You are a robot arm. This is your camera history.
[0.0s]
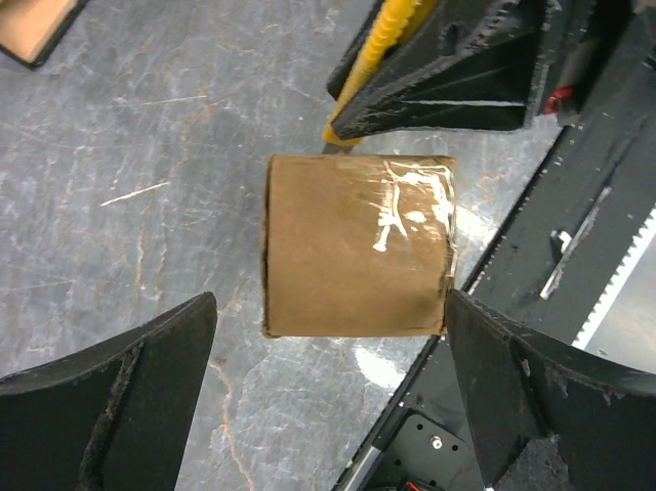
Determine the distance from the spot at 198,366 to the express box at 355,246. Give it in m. 0.069 metres
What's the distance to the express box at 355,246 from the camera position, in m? 0.152 metres
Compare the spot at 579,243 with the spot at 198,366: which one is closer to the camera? the spot at 198,366
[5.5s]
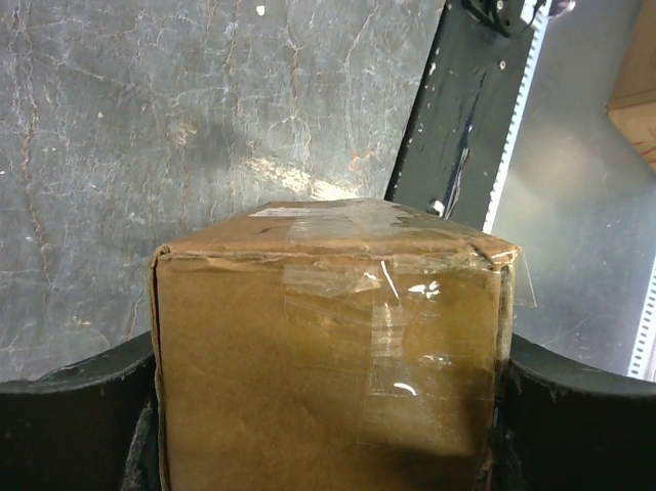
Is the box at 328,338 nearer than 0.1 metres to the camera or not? yes
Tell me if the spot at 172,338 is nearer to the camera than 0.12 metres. yes
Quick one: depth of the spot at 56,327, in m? 0.245 metres
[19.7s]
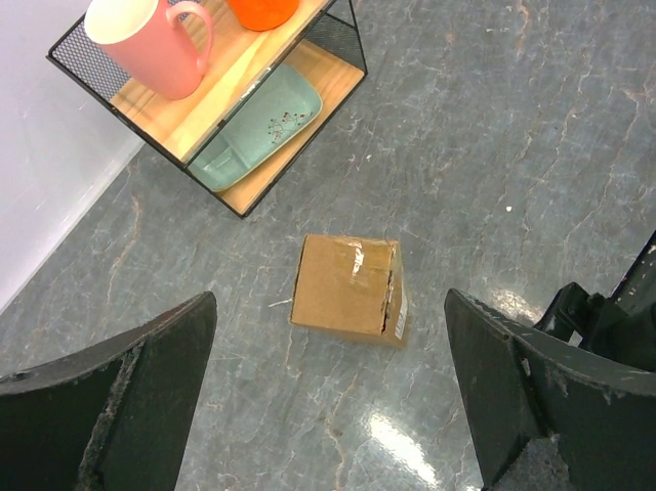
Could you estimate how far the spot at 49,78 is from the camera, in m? 0.550 metres
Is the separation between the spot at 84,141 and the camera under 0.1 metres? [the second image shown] no
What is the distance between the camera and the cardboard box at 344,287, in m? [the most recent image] 0.295 metres
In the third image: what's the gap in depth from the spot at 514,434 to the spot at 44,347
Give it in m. 0.522 metres
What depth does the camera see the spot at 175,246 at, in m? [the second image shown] 0.076 metres
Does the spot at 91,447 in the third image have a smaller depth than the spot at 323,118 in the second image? yes
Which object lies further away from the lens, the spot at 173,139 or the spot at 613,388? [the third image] the spot at 173,139
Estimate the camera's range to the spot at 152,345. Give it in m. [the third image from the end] 0.098 metres
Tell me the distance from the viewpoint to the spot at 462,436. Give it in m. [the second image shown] 0.082 metres
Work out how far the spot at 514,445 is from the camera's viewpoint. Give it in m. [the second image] 0.077 metres
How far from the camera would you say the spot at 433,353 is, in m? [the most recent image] 0.488 metres
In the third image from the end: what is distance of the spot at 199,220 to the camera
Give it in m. 0.380 metres
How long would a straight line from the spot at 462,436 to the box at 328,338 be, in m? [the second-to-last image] 0.035 metres
